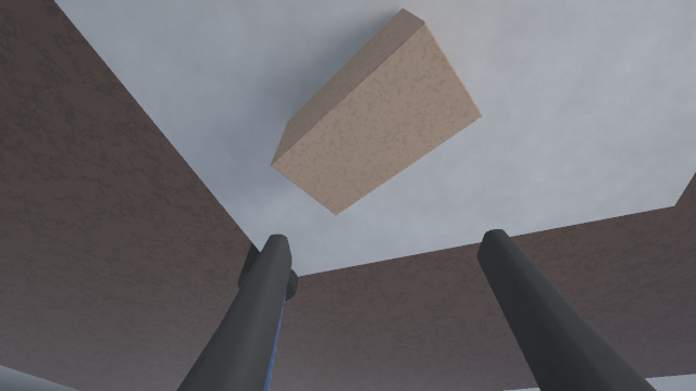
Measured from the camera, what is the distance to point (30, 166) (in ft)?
4.12

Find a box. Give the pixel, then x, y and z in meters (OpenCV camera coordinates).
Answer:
[375,116], at (0.018, -0.052, 0.176)

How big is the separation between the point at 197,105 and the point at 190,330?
2755mm

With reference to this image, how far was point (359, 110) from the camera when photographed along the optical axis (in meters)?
0.17

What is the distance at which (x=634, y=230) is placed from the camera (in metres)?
1.55

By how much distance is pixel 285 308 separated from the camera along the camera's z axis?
211.4cm

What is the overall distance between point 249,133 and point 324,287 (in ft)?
5.91

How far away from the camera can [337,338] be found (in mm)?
2460

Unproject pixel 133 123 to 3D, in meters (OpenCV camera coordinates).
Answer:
(-0.898, -0.302, 1.120)

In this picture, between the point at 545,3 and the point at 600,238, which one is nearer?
the point at 545,3

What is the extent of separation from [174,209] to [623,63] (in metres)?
1.68

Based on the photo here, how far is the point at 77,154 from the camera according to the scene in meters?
1.22

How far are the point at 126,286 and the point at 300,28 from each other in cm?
241.2

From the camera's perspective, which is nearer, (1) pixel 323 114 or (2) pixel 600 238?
(1) pixel 323 114

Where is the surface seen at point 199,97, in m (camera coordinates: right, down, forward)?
(-0.136, -0.090, 0.245)

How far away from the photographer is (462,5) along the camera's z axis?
202 mm

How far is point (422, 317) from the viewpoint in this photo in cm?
221.0

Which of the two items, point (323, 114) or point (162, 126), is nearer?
point (323, 114)
